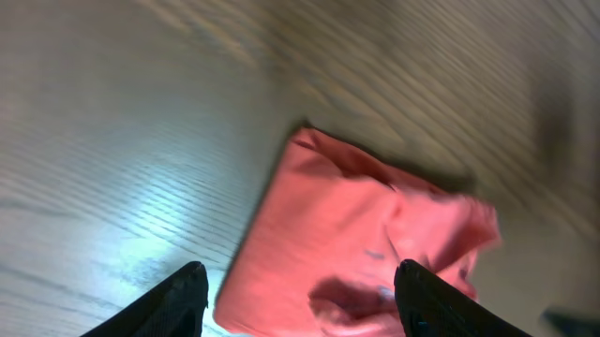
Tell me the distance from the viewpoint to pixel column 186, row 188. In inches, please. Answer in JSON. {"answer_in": 10.8}
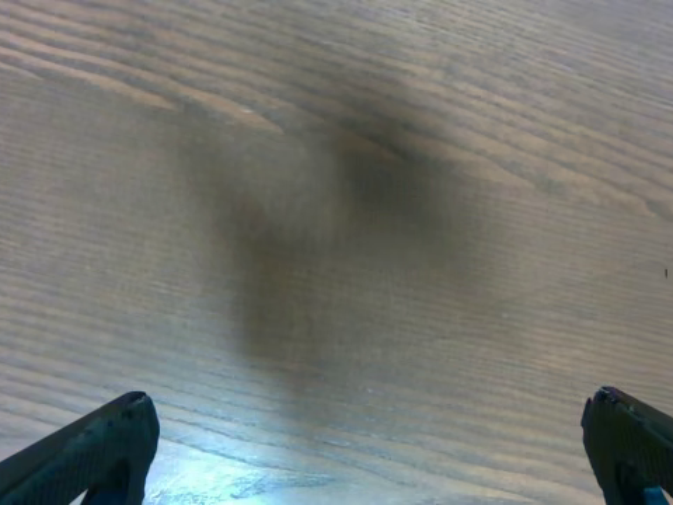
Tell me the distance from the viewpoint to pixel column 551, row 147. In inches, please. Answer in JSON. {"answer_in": 11.4}
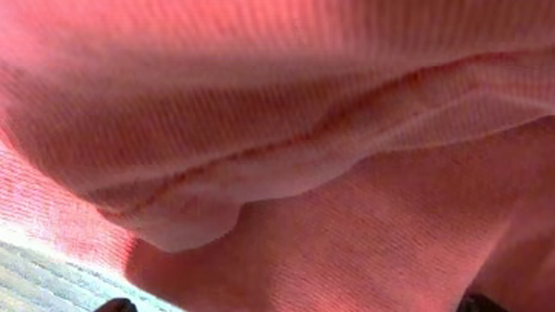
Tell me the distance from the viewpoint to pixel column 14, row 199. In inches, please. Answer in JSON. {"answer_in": 3.8}
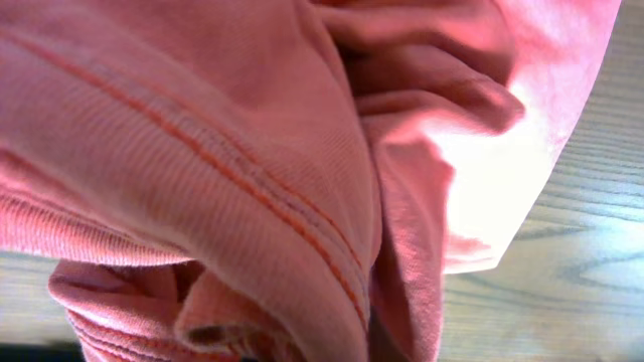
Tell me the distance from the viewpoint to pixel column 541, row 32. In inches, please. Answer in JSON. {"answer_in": 5.8}
